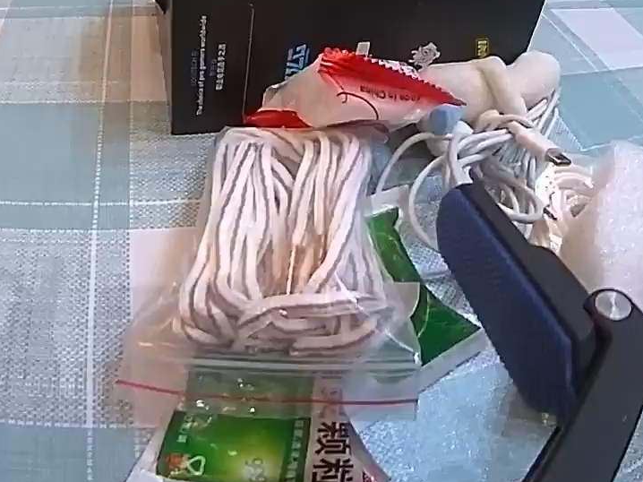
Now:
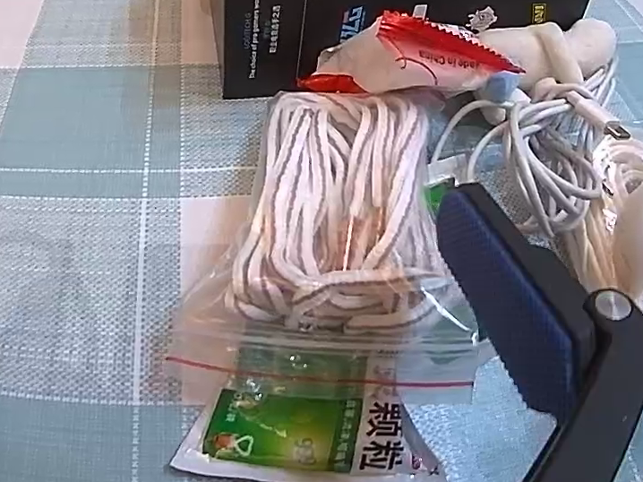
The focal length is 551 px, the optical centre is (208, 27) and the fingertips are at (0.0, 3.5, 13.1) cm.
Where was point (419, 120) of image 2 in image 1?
[361, 153]
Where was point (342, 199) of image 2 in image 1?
[285, 228]
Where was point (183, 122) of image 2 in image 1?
[131, 157]
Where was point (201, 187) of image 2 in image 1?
[148, 219]
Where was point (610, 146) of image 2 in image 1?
[554, 173]
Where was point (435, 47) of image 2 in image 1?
[376, 83]
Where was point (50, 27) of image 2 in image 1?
[3, 64]
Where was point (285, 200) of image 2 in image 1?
[229, 229]
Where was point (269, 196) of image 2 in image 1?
[213, 226]
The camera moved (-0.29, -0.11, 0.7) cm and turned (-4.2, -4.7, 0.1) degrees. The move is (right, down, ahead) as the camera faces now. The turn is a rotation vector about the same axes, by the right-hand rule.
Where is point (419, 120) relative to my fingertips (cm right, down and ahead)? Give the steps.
Same point in image 1: (361, 153)
Lens distortion: too large to triangulate
Depth ≈ 17.3 cm
Right of the camera ≈ 7.0 cm
Down from the camera ≈ 3.1 cm
From the fingertips = (right, down, depth) - fingertips = (7.0, 3.1, 17.3) - (0.0, 3.5, 13.1) = (7.0, -0.4, 4.2) cm
Would the fingertips close on that exact spot? no
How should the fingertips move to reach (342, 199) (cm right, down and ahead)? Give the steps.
Same point in image 1: (285, 228)
Lens distortion: too large to triangulate
Depth ≈ 14.7 cm
Right of the camera ≈ 3.8 cm
Down from the camera ≈ 4.8 cm
From the fingertips = (right, down, depth) - fingertips = (3.8, 4.8, 14.7) - (0.0, 3.5, 13.1) = (3.8, 1.3, 1.6) cm
Would the fingertips close on that exact spot? maybe
